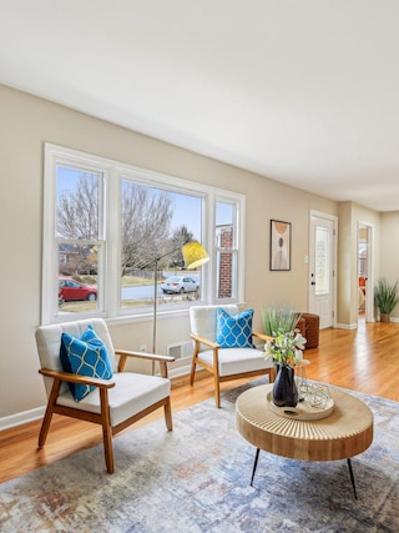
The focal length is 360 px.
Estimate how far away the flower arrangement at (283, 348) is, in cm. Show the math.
Opposite edges: (264, 348), (305, 348)
True size: about 24.2 cm
Size in pixels = 305 - 264 = 41 px
Distance from the camera = focal length * true size / size in pixels = 360 * 24.2 / 41 = 212.5 cm
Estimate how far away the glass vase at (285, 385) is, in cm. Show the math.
Opposite edges: (284, 364), (284, 407)
True size: about 25.6 cm
Size in pixels = 407 - 364 = 43 px
Distance from the camera = focal length * true size / size in pixels = 360 * 25.6 / 43 = 214.3 cm
